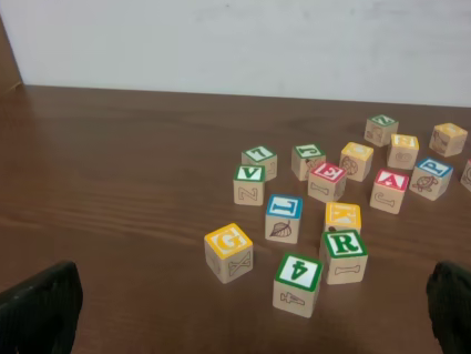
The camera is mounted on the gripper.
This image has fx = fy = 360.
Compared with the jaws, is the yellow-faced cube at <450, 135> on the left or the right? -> Right
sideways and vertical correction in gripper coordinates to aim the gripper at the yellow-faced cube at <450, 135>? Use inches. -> Right by 9.6 inches / down by 3.9 inches
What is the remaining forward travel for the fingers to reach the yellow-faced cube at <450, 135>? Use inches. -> 13.1 inches
